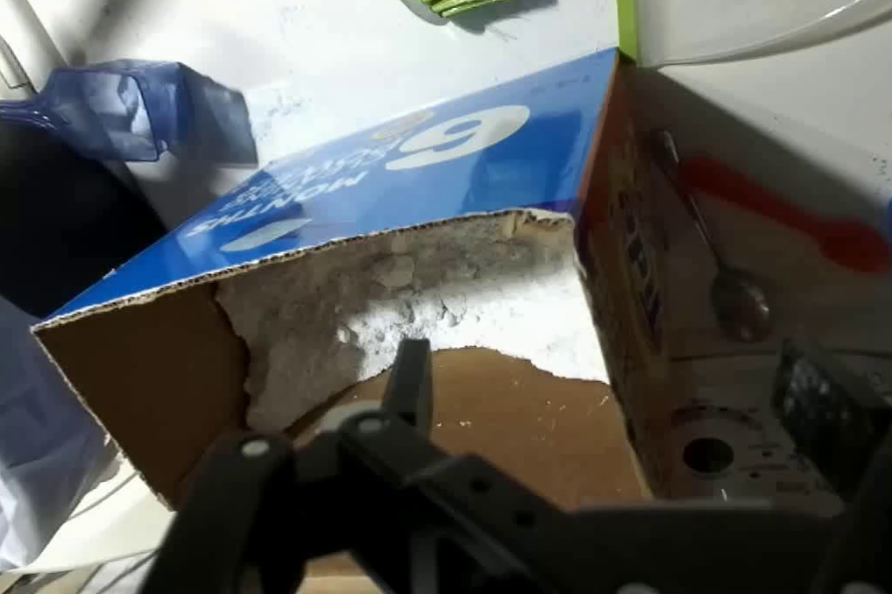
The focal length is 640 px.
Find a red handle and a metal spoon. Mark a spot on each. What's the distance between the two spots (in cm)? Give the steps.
Red handle: pixel (784, 213), depth ≈ 45.1 cm
Metal spoon: pixel (736, 300), depth ≈ 48.4 cm
Difference across the image ≈ 6.5 cm
Depth difference = 48.4 - 45.1 = 3.3 cm
Total distance = sqrt(difference across the image^2 + depth difference^2) = sqrt(6.5^2 + 3.3^2) = 7.3 cm
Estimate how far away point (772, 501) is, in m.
0.42
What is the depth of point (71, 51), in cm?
50.6
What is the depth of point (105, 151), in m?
0.47
